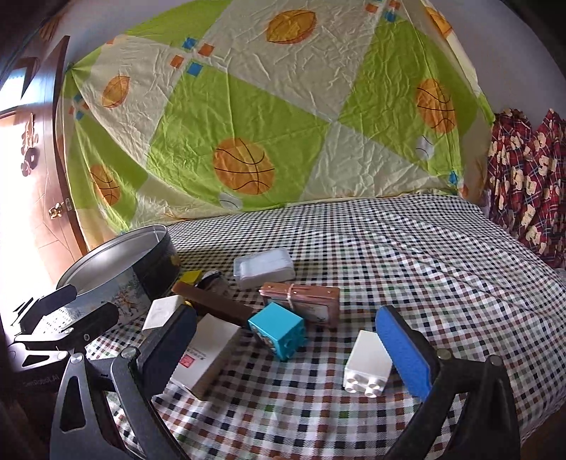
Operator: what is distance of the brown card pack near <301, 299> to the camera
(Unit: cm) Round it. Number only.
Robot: 19
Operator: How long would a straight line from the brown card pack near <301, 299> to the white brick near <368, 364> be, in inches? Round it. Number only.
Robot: 3
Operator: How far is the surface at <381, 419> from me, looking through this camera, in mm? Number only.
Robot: 103
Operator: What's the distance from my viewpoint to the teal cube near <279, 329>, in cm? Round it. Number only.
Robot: 17
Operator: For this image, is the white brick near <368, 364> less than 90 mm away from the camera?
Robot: No
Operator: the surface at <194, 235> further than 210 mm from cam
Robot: Yes
